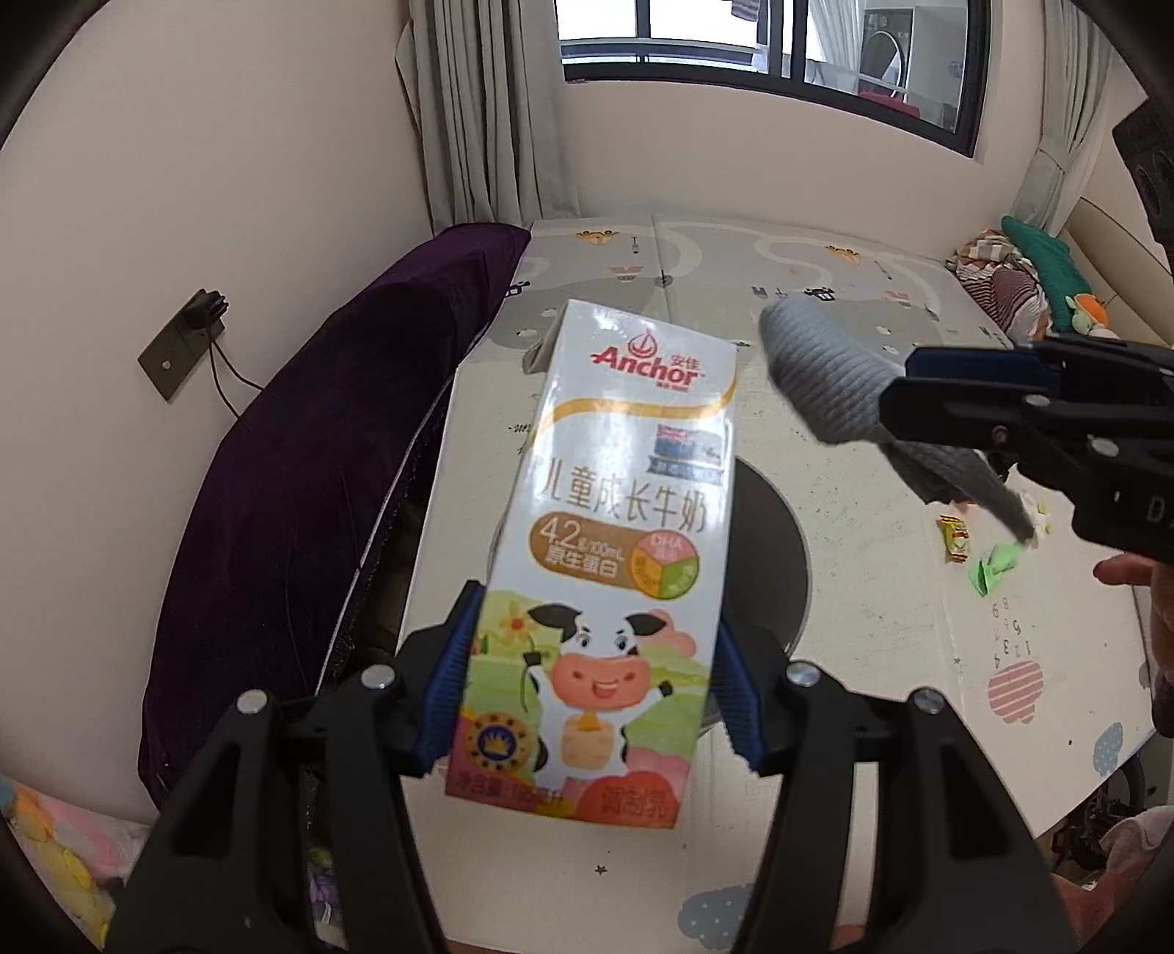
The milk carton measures 0.048m across.
